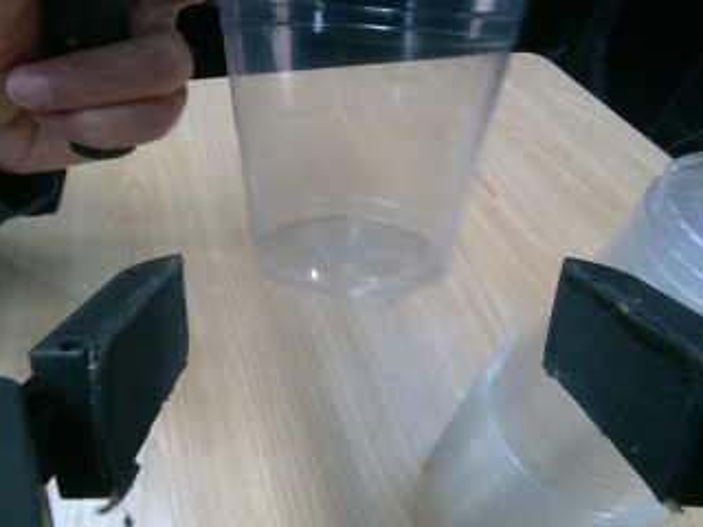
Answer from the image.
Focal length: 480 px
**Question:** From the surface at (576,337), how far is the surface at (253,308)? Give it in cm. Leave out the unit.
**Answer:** 22.8

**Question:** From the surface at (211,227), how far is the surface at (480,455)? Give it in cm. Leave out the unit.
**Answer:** 23.8

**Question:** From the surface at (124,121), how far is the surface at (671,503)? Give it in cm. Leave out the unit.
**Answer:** 16.9

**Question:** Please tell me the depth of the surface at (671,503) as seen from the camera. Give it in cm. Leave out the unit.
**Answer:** 7.2

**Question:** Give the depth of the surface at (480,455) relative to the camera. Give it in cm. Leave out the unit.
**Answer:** 17.7

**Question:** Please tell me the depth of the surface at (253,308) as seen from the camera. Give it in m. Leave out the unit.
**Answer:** 0.295

